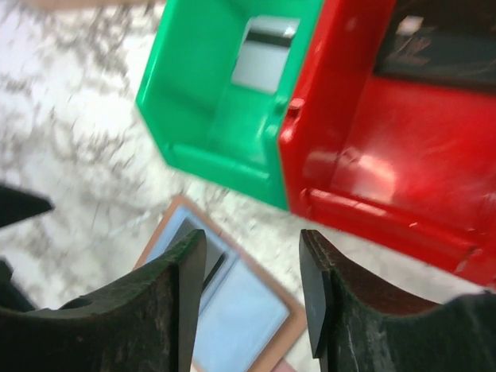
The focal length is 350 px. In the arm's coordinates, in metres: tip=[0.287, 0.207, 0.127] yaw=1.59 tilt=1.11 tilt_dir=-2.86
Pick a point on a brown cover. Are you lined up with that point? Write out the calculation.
Brown cover: at (291, 330)
Going straight down, the gripper lands at: (332, 241)
Offset right in the image ≈ -0.032 m
Offset up in the image ≈ -0.063 m
Image right, in the arm's axes = (cos(yaw), sin(yaw)) = (cos(1.59), sin(1.59)) = (-0.019, 1.000)
Image up, in the arm's axes = (-sin(yaw), cos(yaw)) = (-1.000, -0.019)
Move = offset right · image right + offset up · image up = -0.032 · (-0.019, 1.000) + (-0.063) · (-1.000, -0.019) = (0.064, -0.031) m
Goal = tip + move = (0.287, 0.207) + (0.064, -0.031) = (0.351, 0.176) m
Length of the move = √(0.064² + (-0.031)²) = 0.071 m
Lined up (within 0.02 m)? 0.071 ≥ 0.02, so no
